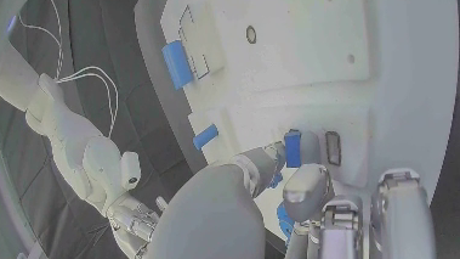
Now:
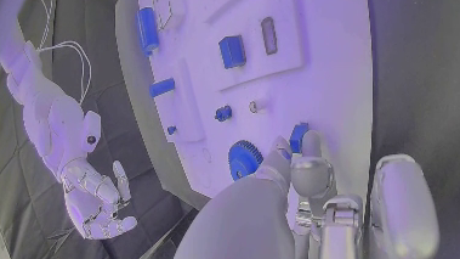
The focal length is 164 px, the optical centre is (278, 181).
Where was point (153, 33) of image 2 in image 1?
[186, 73]
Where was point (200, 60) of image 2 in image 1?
[247, 121]
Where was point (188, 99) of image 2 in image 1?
[234, 149]
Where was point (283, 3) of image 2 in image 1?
[355, 125]
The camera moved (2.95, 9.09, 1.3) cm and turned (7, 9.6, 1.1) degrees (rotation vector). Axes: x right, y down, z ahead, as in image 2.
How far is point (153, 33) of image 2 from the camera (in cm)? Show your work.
Same point in image 1: (186, 73)
Lens distortion: too large to triangulate
Estimated depth ≈ 18.6 cm
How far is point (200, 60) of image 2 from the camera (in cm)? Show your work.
Same point in image 1: (247, 121)
Lens distortion: too large to triangulate
Estimated depth ≈ 17.6 cm
